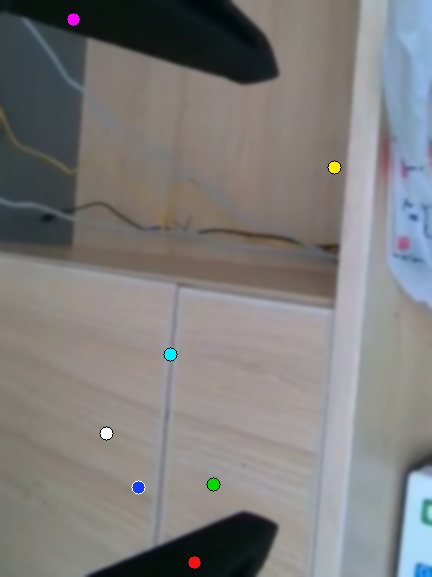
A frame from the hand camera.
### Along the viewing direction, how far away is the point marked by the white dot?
about 18.9 inches

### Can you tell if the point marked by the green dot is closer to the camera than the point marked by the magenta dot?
no

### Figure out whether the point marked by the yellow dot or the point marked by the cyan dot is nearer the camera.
the point marked by the cyan dot

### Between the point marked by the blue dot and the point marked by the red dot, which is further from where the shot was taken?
the point marked by the blue dot

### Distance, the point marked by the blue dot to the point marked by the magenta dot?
about 16.4 inches

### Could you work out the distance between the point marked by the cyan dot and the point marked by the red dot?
about 12.5 inches

